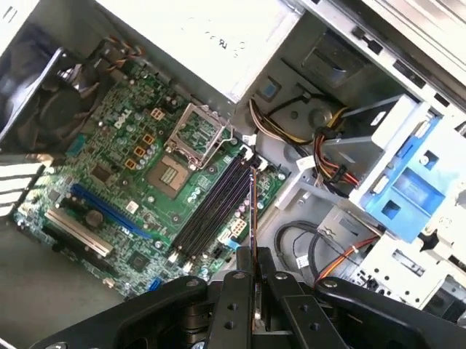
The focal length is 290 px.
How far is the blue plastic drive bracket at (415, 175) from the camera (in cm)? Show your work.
Actual size ≈ 4.4 cm
Endpoints: (393, 158), (444, 197)
Size in the image = √((444 − 393)² + (197 − 158)²) = 64 px
Depth = focal length × actual size ÷ size in the image = 290 × 4.4 ÷ 64 = 19.9 cm
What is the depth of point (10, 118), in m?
0.199
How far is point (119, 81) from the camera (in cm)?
33.7
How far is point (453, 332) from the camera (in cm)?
7.8
